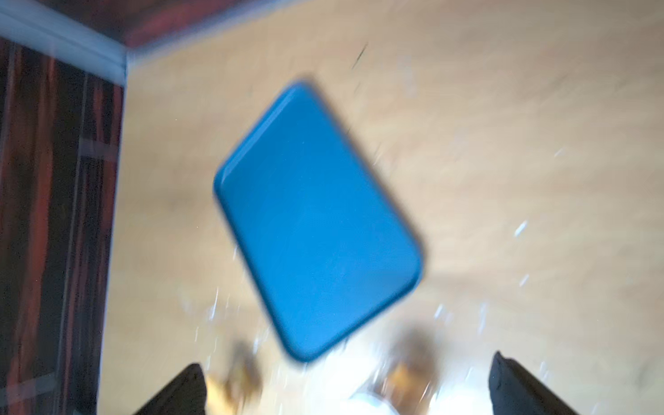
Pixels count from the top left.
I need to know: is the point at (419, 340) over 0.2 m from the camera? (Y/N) Y
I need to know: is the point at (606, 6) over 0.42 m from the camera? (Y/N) N
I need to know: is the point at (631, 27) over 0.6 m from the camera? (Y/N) N
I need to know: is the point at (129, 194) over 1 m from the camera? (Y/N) N
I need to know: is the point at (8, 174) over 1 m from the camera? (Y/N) N
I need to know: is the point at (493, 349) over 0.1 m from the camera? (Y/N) Y
